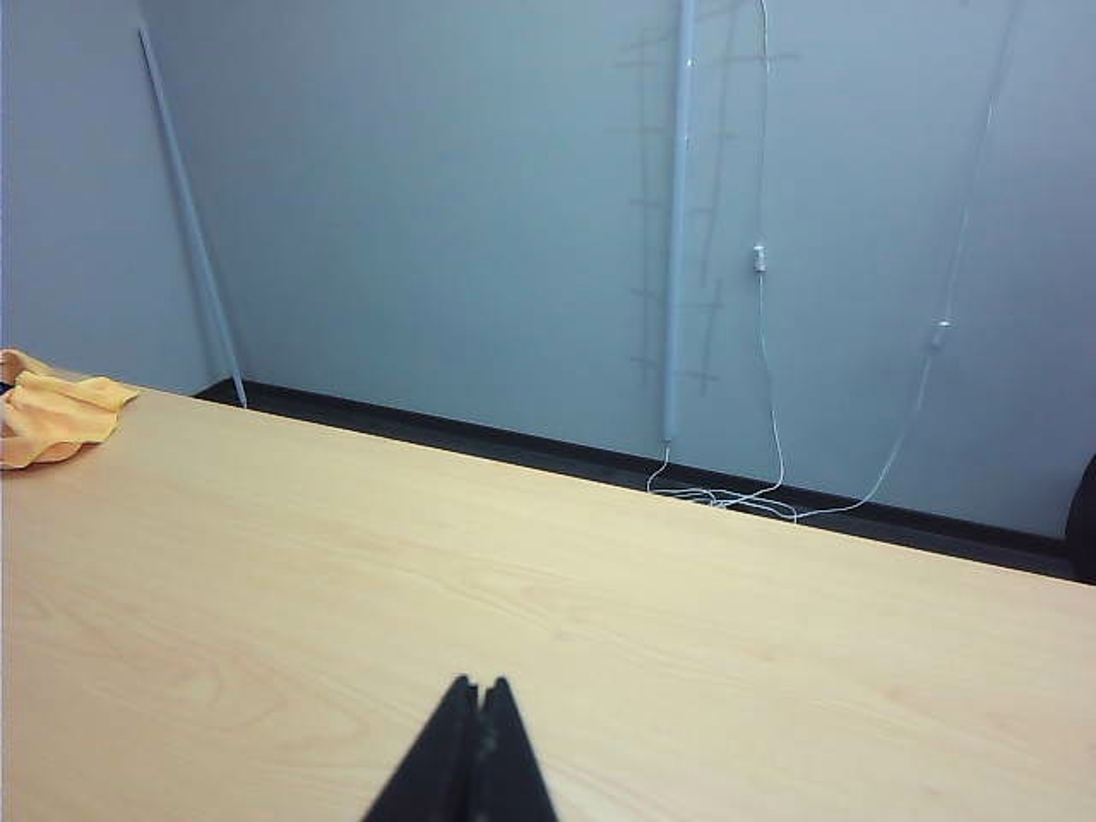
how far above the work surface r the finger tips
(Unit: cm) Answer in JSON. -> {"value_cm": 39}
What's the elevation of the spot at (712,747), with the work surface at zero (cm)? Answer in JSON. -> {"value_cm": 0}
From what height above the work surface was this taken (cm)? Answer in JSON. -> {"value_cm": 46}
